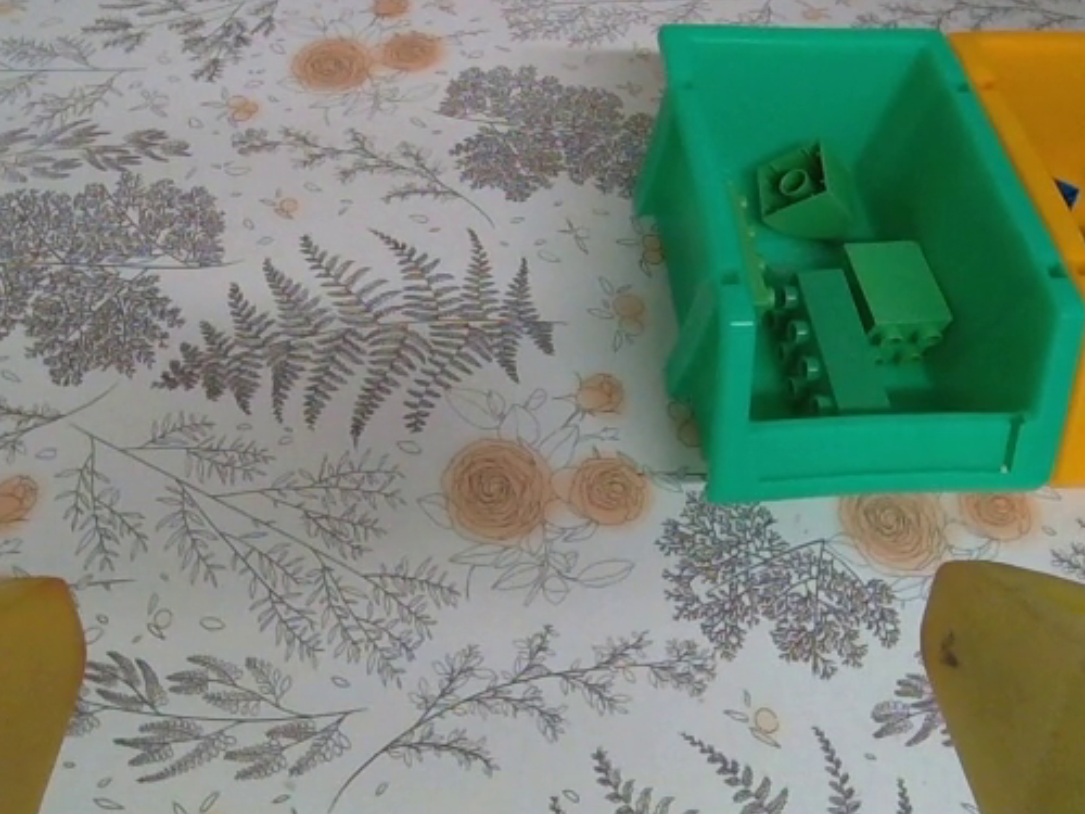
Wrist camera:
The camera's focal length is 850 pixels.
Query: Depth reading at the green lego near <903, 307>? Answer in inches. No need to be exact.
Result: 13 inches
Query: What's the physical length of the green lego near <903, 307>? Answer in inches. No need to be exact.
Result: 2 inches
